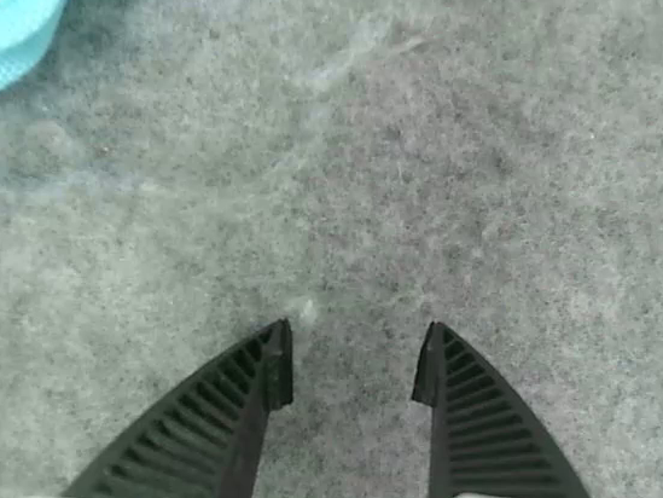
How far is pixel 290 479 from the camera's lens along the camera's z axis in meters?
0.130

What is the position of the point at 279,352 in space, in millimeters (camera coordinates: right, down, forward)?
(-11, 21, 111)

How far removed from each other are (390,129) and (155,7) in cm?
6.5

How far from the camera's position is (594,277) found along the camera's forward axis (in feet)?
0.475

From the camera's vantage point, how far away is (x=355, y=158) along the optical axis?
0.139 meters

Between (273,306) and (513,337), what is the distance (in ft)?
0.205

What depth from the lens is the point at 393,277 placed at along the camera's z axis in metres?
0.137

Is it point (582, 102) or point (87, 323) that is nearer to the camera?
point (87, 323)

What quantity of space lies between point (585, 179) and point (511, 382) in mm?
58

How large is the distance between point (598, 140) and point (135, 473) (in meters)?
0.137

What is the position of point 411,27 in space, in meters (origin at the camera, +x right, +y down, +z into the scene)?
(0.021, -0.058, 0.144)

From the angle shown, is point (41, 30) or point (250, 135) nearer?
point (41, 30)

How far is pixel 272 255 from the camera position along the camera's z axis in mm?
134

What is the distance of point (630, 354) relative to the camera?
14.4cm

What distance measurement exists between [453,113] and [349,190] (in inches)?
1.38

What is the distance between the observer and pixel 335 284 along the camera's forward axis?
0.443 ft

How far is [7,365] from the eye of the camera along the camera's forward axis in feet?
0.406

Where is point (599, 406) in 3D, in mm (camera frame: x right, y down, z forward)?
(70, 41, 142)

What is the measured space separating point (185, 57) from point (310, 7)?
34 millimetres

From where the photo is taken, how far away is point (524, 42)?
0.148 metres
